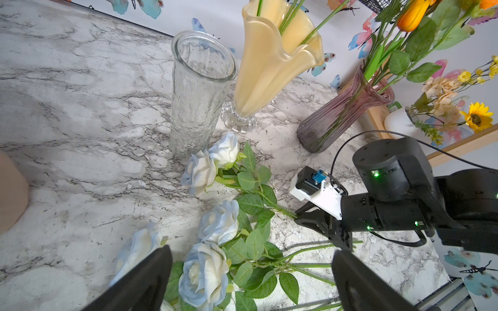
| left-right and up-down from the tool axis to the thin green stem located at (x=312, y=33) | right: 10 cm and up: 13 cm |
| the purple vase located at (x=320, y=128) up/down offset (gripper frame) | down: 4 cm |
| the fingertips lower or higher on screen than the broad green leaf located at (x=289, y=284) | higher |
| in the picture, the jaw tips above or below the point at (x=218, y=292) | above |
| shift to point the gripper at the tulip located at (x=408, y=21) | right: 28 cm and up: 15 cm |
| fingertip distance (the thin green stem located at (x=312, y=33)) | 34 cm |
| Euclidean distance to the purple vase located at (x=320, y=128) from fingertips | 39 cm |
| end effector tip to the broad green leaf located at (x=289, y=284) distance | 26 cm |
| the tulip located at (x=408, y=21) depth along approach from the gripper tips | 32 cm |
